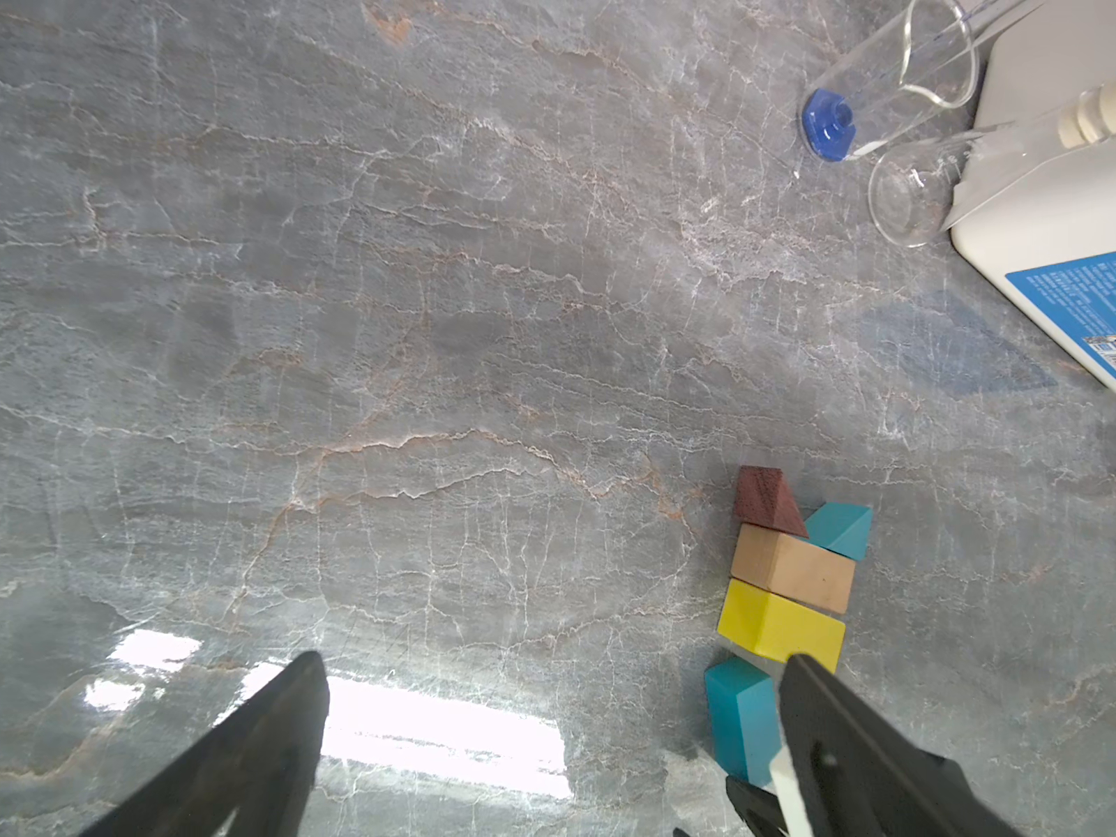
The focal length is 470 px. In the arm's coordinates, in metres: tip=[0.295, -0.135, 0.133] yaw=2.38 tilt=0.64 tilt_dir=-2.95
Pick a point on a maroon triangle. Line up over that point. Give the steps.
Maroon triangle: at (764, 499)
Spot straight below the gripper: (438, 547)
Error right in the picture: about 0.167 m
Error up in the picture: about 0.014 m
Picture right, in the arm's axes = (cos(yaw), sin(yaw)) = (cos(2.38), sin(2.38)) = (-0.724, 0.690)
Picture up, in the arm's axes = (-sin(yaw), cos(yaw)) = (-0.690, -0.724)
Move = error right * picture right + error up * picture up = 0.167 * (-0.724, 0.690) + 0.014 * (-0.690, -0.724) = (-0.131, 0.105) m
Goal = tip + move = (0.295, -0.135) + (-0.131, 0.105) = (0.164, -0.030) m
Distance to move = sqrt((-0.131)^2 + 0.105^2) = 0.168 m
Already lined up (within 0.02 m)? 0.168 >= 0.02, so no
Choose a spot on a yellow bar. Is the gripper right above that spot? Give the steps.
Yellow bar: at (775, 632)
Spot straight below the gripper: (438, 547)
Error right in the picture: about 0.164 m
Error up in the picture: about -0.048 m
Picture right, in the arm's axes = (cos(yaw), sin(yaw)) = (cos(2.38), sin(2.38)) = (-0.724, 0.690)
Picture up, in the arm's axes = (-sin(yaw), cos(yaw)) = (-0.690, -0.724)
Move = error right * picture right + error up * picture up = 0.164 * (-0.724, 0.690) + (-0.048) * (-0.690, -0.724) = (-0.086, 0.148) m
Goal = tip + move = (0.295, -0.135) + (-0.086, 0.148) = (0.209, 0.013) m
Distance to move = sqrt((-0.086)^2 + 0.148^2) = 0.171 m
Lined up (within 0.02 m)? 0.171 >= 0.02, so no
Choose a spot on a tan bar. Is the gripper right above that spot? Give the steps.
Tan bar: at (795, 569)
Spot straight below the gripper: (438, 547)
Error right in the picture: about 0.179 m
Error up in the picture: about -0.020 m
Picture right, in the arm's axes = (cos(yaw), sin(yaw)) = (cos(2.38), sin(2.38)) = (-0.724, 0.690)
Picture up, in the arm's axes = (-sin(yaw), cos(yaw)) = (-0.690, -0.724)
Move = error right * picture right + error up * picture up = 0.179 * (-0.724, 0.690) + (-0.020) * (-0.690, -0.724) = (-0.116, 0.138) m
Goal = tip + move = (0.295, -0.135) + (-0.116, 0.138) = (0.179, 0.003) m
Distance to move = sqrt((-0.116)^2 + 0.138^2) = 0.180 m
Lined up (within 0.02 m)? 0.180 >= 0.02, so no
